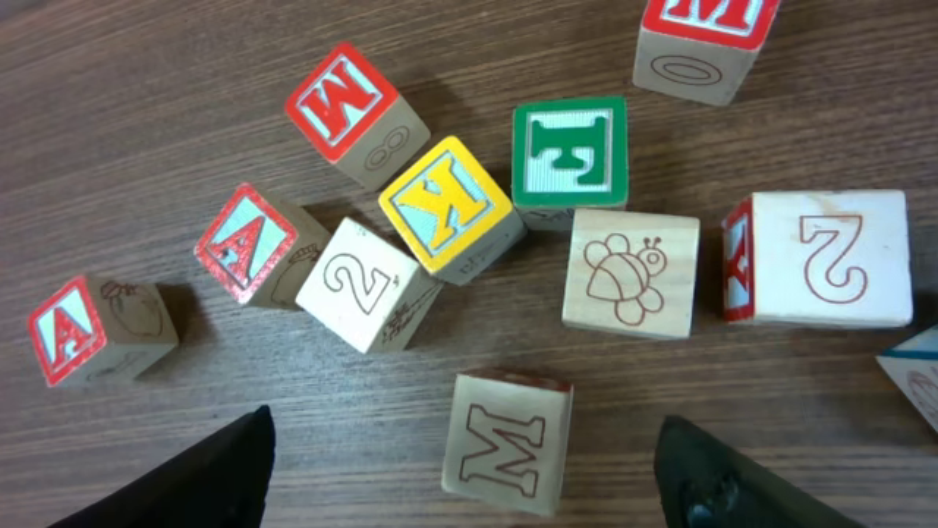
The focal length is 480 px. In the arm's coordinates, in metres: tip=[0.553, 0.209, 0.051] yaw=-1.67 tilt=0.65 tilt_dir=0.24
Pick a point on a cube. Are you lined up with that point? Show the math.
Cube: pixel (509, 418)
Going straight down, the gripper lands at: (491, 417)
Offset right in the picture ≈ 0.004 m
Offset up in the picture ≈ 0.000 m
Picture right, in the arm's axes = (cos(yaw), sin(yaw)) = (cos(-1.67), sin(-1.67)) = (-0.099, -0.995)
Picture up, in the arm's axes = (-sin(yaw), cos(yaw)) = (0.995, -0.099)
Move = offset right · picture right + offset up · picture up = 0.004 · (-0.099, -0.995) + 0.000 · (0.995, -0.099) = (0.000, -0.004) m
New position = tip + move = (0.553, 0.209) + (0.000, -0.004) = (0.553, 0.205) m
Length of the move = √(0.000² + (-0.004)²) = 0.004 m
Lined up (within 0.02 m)? 0.004 < 0.02, so yes
